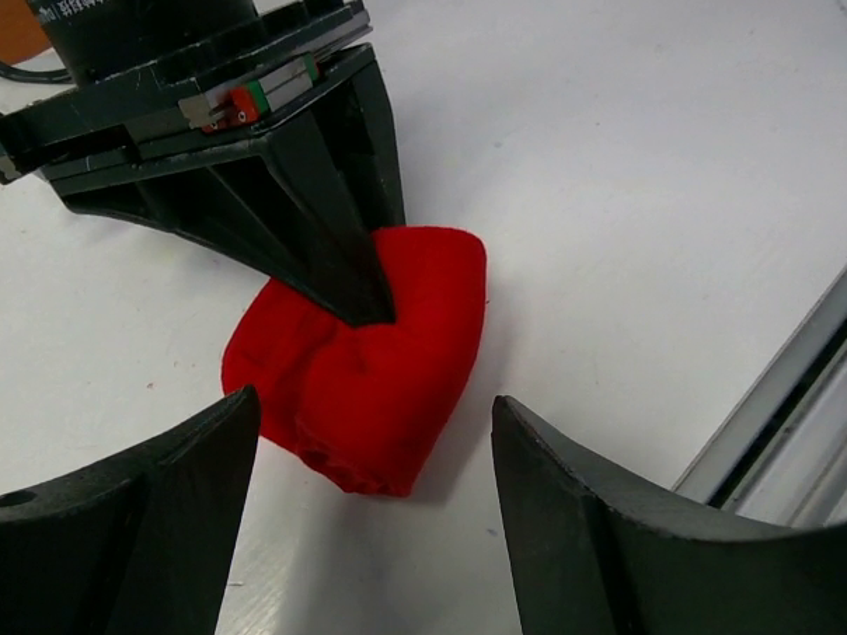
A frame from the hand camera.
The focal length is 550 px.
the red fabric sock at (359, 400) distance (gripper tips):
1 centimetre
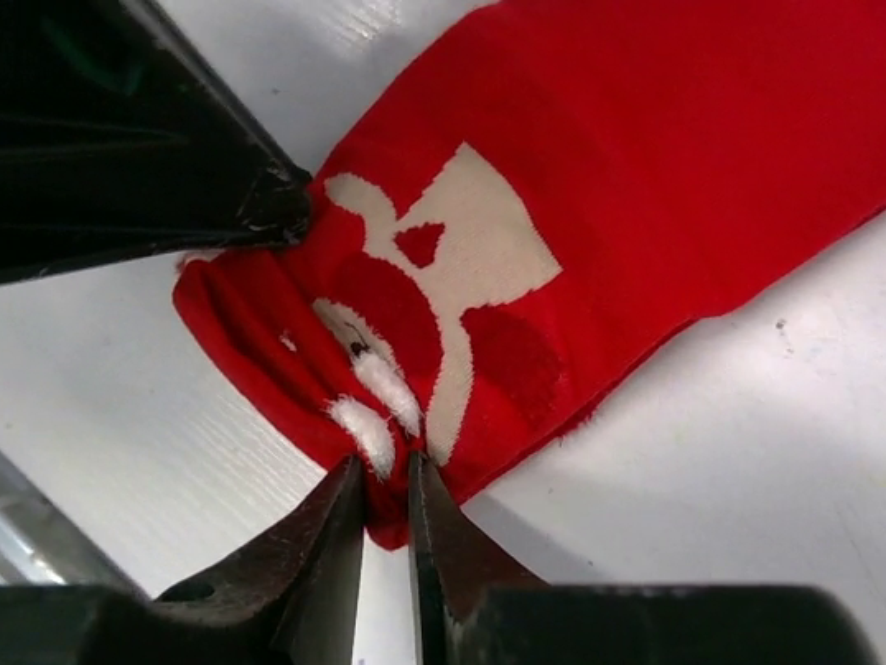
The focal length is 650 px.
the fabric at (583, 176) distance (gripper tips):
8 centimetres
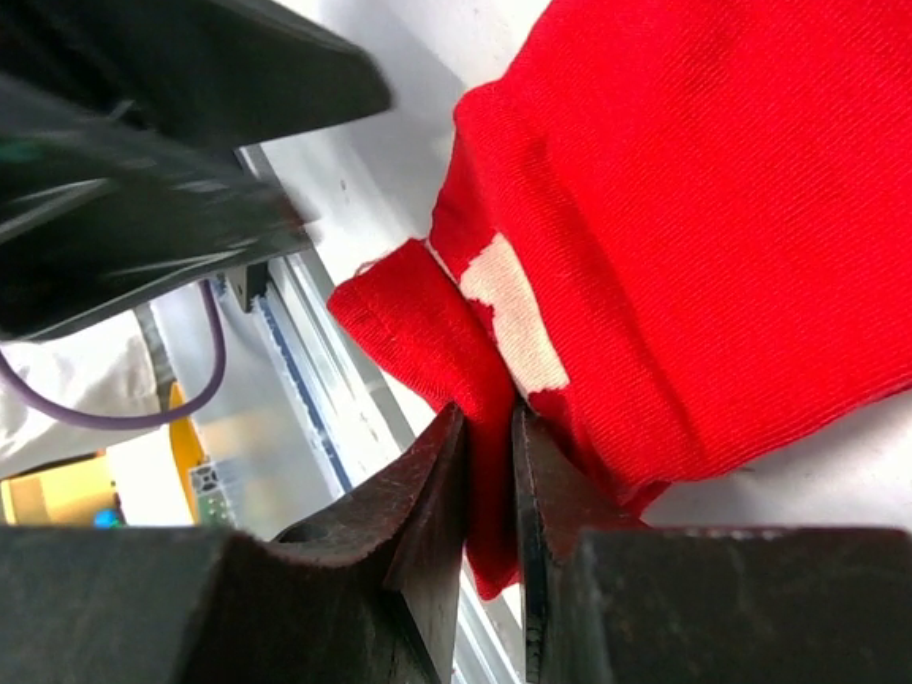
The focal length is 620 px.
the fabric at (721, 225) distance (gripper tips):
8 centimetres
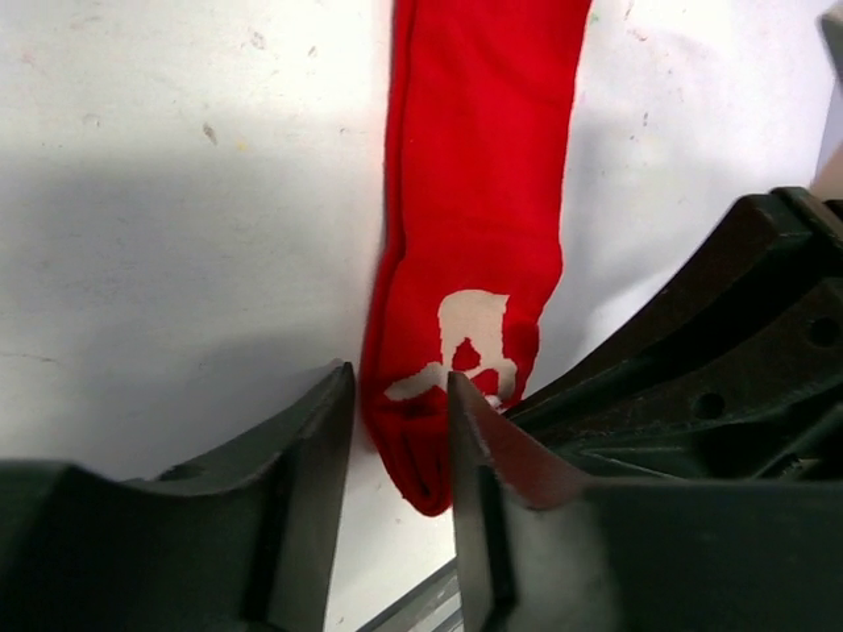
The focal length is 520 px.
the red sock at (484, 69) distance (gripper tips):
10 centimetres
